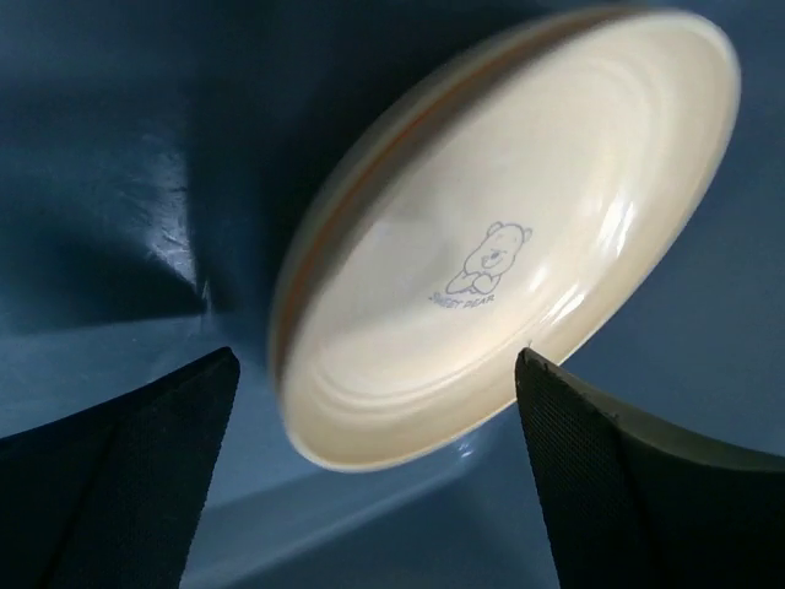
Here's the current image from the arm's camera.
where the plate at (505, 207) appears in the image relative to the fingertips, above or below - above
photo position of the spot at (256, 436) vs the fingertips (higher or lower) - lower
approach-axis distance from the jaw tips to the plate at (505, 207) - 5.5 cm
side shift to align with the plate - right: 4.7 cm
